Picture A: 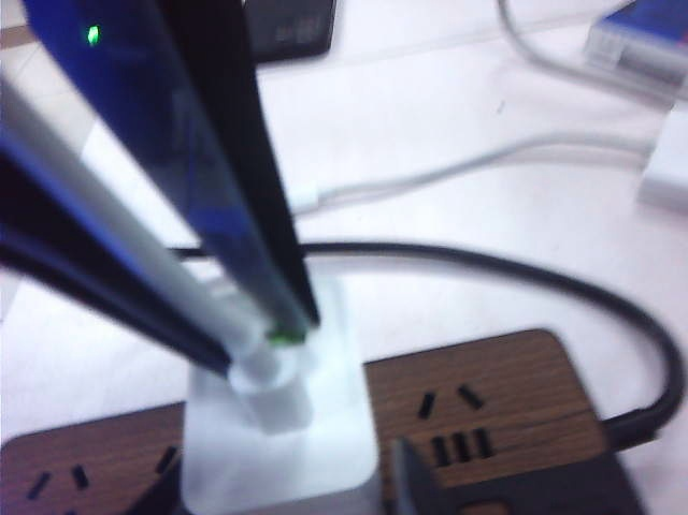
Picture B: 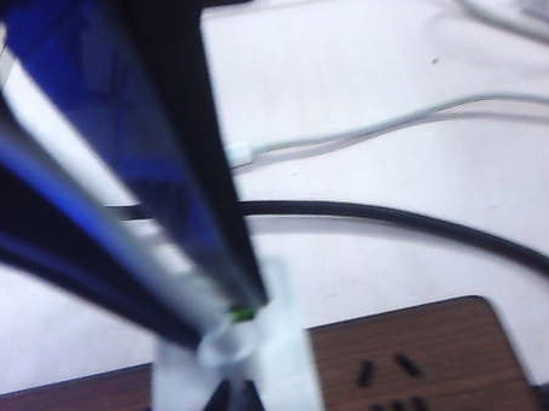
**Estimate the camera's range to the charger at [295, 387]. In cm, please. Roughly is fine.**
12 cm.

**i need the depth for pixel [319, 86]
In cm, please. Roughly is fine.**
34 cm.

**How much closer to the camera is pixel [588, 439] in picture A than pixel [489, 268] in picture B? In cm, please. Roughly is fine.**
9 cm.

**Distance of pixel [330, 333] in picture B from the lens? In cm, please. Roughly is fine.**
20 cm.

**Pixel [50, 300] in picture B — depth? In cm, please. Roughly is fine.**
26 cm.

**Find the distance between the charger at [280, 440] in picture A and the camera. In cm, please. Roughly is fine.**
8 cm.

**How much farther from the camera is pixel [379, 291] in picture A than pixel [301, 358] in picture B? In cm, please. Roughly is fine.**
11 cm.

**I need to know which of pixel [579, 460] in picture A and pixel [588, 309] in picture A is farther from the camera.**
Pixel [588, 309] in picture A.

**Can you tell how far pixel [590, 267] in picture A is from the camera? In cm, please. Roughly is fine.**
22 cm.

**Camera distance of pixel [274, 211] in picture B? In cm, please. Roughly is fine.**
27 cm.

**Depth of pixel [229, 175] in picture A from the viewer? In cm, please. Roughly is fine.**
7 cm.

